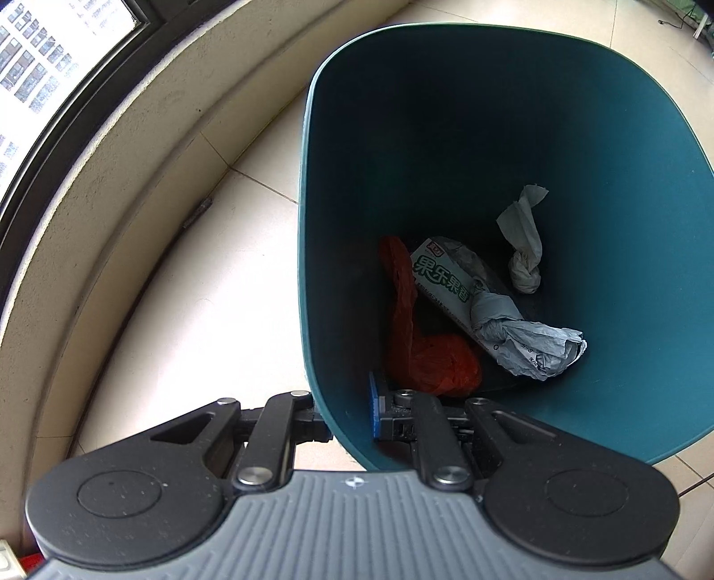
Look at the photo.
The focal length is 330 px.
est. distance pixel (228,157) to the teal bin at (624,276) ... 23 inches
camera range to the green-lettered wrapper ... 14 inches
3D dist the twisted tissue at (525,249) to pixel (630,254) ... 6 inches
